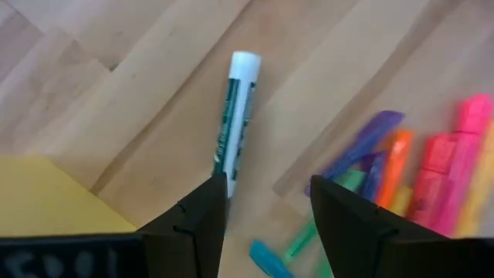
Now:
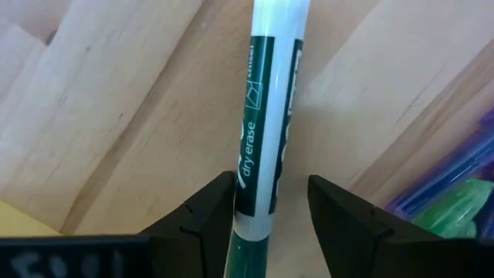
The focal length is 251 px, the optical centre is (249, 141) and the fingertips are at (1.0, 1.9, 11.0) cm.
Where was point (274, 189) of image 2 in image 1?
[235, 164]
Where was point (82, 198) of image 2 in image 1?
[109, 169]
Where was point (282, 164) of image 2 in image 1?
[240, 149]
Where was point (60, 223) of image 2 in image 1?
[91, 184]
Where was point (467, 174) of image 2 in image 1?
[348, 166]
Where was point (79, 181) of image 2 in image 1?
[110, 157]
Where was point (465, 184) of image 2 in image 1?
[347, 172]
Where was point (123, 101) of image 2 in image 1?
[148, 108]
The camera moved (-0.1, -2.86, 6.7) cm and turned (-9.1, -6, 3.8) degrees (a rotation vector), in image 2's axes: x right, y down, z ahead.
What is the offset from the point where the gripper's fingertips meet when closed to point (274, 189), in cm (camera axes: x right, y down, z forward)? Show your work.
In image 1: (235, 164)
Lens distortion: small
Without the rotation = (235, 164) rotated by (9.1, 6, -3.8) degrees = (262, 124)
Disparity in y = 124 - 189 = -65 px
Pixels from centre = 124 - 141 = -17 px
Depth = (focal length · move down - pixels from centre · move ahead) / disparity = (251 · (-2.86) - (-17) · 6.7) / (-65) = (-717.86 - (-113.9)) / (-65) = -603.96 / (-65) = 9.3 cm
Right of the camera = (x - centre x) · depth / focal length = (274 - 249) · 9.3 / 251 = 0.9 cm
Down from the camera = (y - centre y) · depth / focal length = (189 - 141) · 9.3 / 251 = 1.8 cm
From the fingertips = (right, down, depth) - fingertips = (0.9, 1.8, 9.3) - (1.0, 1.9, 11.0) = (-0.1, -0.1, -1.7) cm
Between the fingers? yes
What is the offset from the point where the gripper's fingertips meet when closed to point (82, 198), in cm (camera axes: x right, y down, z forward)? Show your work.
In image 1: (109, 169)
Lens distortion: small
Without the rotation = (109, 169) rotated by (9.1, 6, -3.8) degrees = (143, 136)
Disparity in y = 136 - 198 = -62 px
Pixels from centre = 136 - 141 = -5 px
Depth = (focal length · move down - pixels from centre · move ahead) / disparity = (251 · (-2.86) - (-5) · 6.7) / (-62) = (-717.86 - (-33.5)) / (-62) = -684.36 / (-62) = 11.0 cm
Right of the camera = (x - centre x) · depth / focal length = (82 - 249) · 11.0 / 251 = -7.3 cm
Down from the camera = (y - centre y) · depth / focal length = (198 - 141) · 11.0 / 251 = 2.5 cm
From the fingertips = (right, down, depth) - fingertips = (-7.3, 2.5, 11.0) - (1.0, 1.9, 11.0) = (-8.3, 0.6, 0.0) cm
Between the fingers? no
